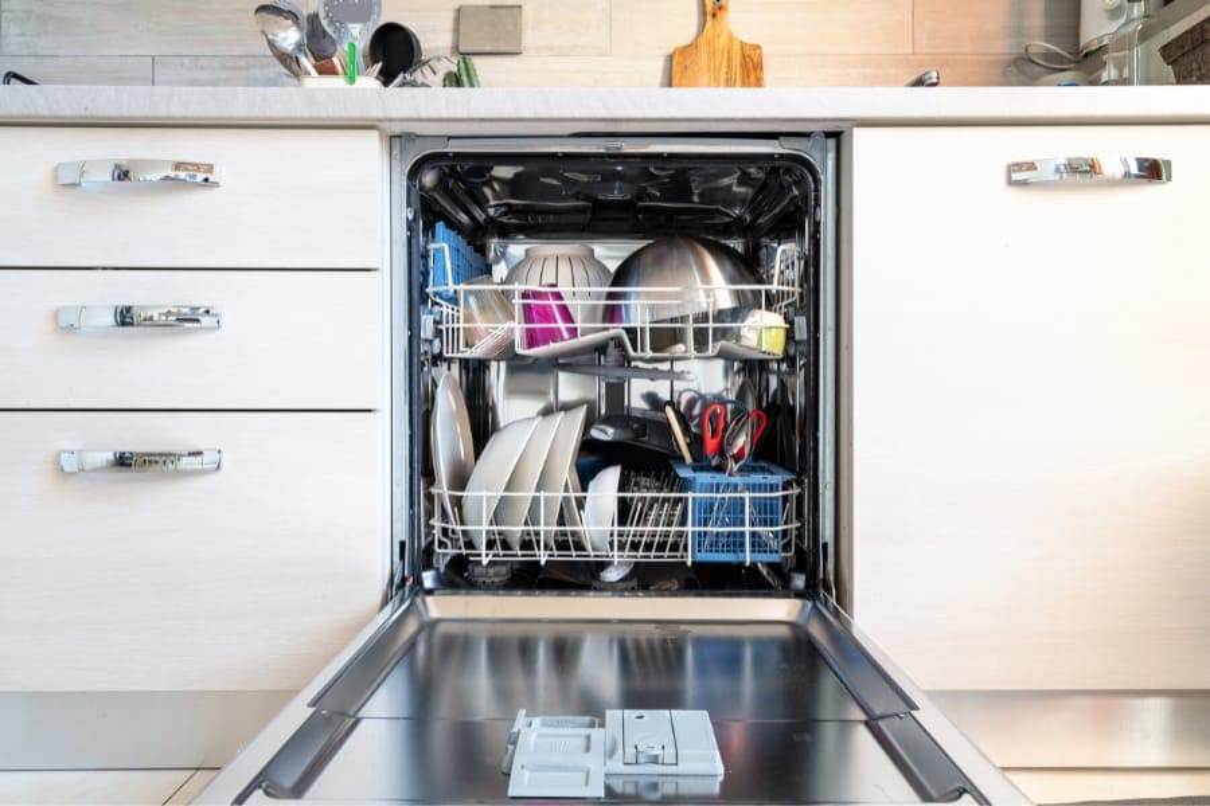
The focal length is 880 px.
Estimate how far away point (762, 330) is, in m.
1.098
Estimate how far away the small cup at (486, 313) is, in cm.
119.8
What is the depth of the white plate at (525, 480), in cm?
112.5
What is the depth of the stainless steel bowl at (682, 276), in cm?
114.3
